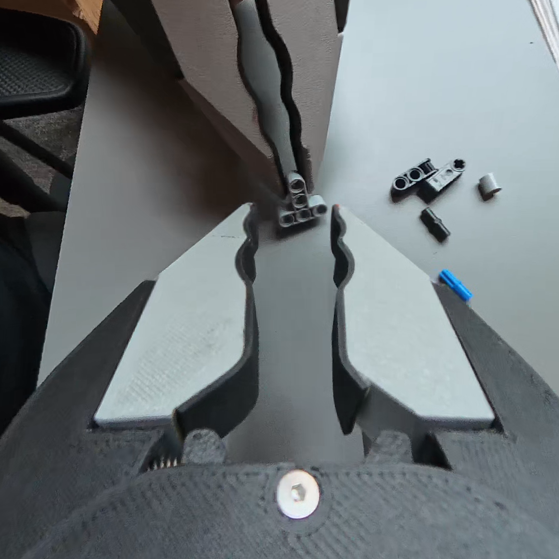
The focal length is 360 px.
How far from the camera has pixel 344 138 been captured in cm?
17.8

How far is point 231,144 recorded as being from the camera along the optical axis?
145mm

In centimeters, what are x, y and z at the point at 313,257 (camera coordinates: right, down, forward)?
(1.7, -1.2, 16.9)

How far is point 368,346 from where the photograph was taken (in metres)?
0.078

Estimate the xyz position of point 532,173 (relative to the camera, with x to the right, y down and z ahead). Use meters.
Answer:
(0.119, -0.051, 0.160)

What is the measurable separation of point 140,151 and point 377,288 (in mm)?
159

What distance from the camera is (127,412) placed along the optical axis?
68 mm

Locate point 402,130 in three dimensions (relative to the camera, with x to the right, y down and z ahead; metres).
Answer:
(0.063, -0.077, 0.174)

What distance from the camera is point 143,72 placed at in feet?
0.669

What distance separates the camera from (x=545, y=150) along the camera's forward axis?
16.1cm

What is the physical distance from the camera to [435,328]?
0.266 feet

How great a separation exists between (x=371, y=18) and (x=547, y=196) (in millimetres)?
134

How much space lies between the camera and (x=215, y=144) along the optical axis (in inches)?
7.41

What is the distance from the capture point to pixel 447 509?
0.166 ft
